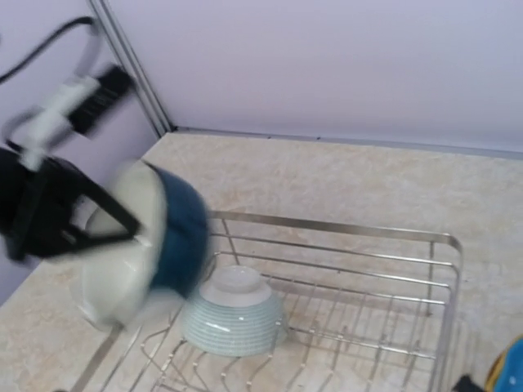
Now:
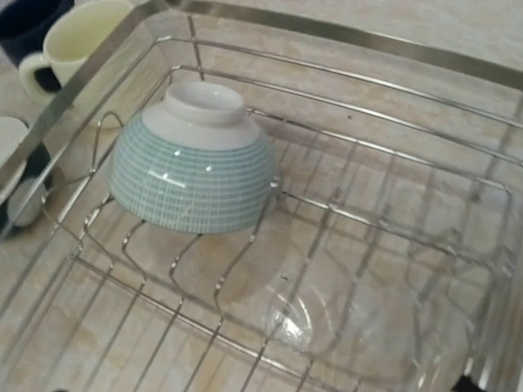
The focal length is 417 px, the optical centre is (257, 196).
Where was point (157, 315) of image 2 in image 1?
out of view
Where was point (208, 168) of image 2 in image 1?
[241, 318]
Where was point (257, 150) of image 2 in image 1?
[269, 304]
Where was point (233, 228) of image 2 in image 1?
[259, 351]
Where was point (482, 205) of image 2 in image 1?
[433, 317]
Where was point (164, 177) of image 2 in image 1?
[216, 325]
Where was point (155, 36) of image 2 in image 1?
hidden
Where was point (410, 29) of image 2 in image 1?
[378, 200]
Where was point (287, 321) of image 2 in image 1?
out of view
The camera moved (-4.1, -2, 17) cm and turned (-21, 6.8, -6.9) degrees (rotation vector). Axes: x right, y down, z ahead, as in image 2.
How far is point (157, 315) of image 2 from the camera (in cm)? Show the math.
Same point in image 1: out of view, so can't triangulate
Estimated depth ≈ 28.8 cm
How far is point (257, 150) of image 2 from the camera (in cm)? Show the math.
Same point in image 1: (269, 304)
Lens distortion: small
With the camera's turn undone = (269, 304) rotated by (21, -6.8, 6.9) degrees = (216, 147)
Shift in x = 216 − 257 = -41 px
Pixels from centre = 216 − 257 = -41 px
Depth = (focal length × move right − pixels from centre × move ahead) / shift = (417 × (-4.1) − (-41) × 17) / (-41) = (-1709.7 − (-697)) / (-41) = -1012.7 / (-41) = 24.7 cm
